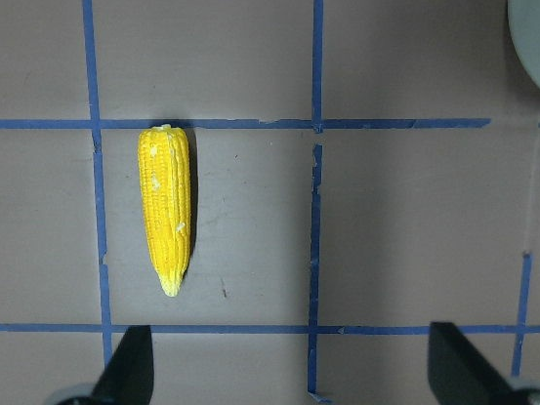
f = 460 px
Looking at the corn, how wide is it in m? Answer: ~0.041 metres
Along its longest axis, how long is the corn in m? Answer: ~0.161 metres
